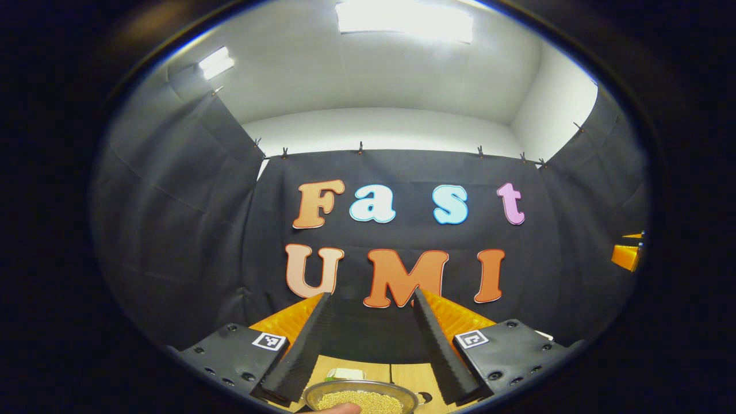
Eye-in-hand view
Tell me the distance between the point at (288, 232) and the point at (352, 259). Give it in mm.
They're about 239 mm apart.
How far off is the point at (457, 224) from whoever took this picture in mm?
That's 505 mm.
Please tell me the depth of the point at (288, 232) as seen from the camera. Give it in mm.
That's 571 mm.
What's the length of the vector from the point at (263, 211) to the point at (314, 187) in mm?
I'd say 213 mm.
